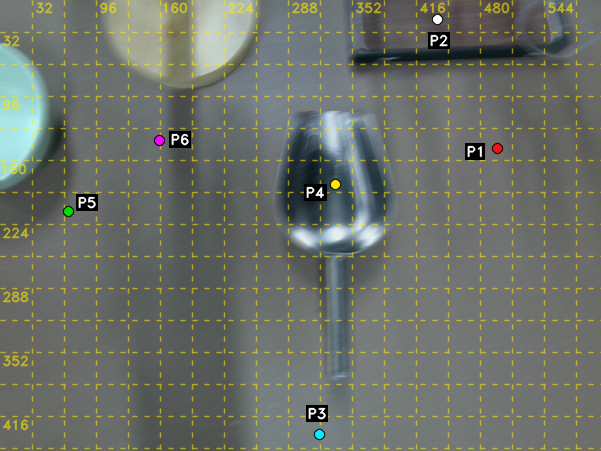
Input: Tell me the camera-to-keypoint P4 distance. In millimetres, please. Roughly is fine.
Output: 381 millimeters
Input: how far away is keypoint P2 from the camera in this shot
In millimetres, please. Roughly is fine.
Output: 432 millimeters
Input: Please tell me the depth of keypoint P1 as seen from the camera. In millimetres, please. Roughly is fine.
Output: 418 millimeters
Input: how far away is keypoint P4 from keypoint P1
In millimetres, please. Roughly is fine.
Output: 167 millimeters
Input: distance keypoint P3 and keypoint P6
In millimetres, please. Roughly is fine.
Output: 304 millimeters
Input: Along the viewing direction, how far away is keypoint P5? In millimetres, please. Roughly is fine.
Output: 398 millimeters
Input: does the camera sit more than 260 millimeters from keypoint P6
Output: yes
